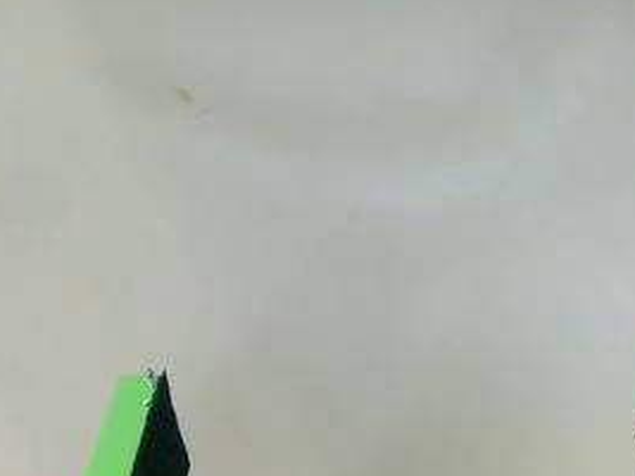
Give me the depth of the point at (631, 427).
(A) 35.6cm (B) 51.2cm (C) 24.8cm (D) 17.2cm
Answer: A
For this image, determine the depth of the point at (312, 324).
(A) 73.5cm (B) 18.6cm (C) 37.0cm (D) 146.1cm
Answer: C
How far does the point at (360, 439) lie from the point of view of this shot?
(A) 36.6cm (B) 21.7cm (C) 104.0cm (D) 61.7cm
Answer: A
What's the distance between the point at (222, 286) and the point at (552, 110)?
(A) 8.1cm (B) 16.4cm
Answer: B
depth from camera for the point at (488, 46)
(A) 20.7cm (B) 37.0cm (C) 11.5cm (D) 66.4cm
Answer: B
